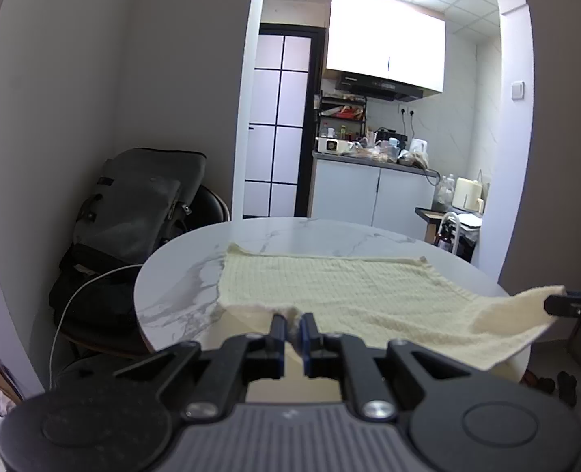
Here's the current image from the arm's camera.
lens-to-point (x=358, y=123) distance (cm): 241
point (x=299, y=1) to point (x=120, y=49) straight line (cm): 211
estimated depth of point (x=120, y=49) (cm): 80
camera depth of point (x=65, y=162) (cm): 68
point (x=225, y=298) observed depth (cm): 32
point (x=202, y=140) camera distance (cm): 94
